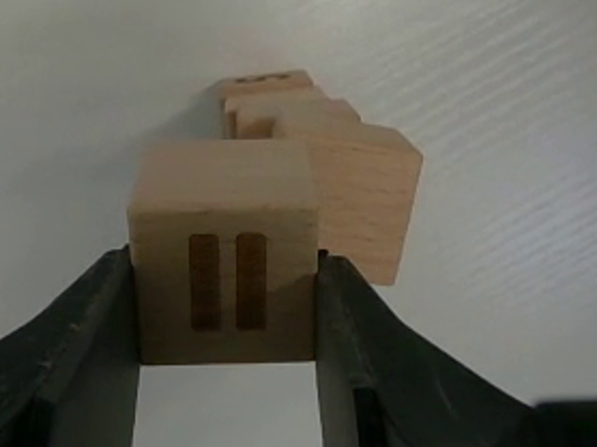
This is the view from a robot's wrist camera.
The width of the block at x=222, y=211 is 1.2 in.
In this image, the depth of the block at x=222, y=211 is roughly 5.2 in.
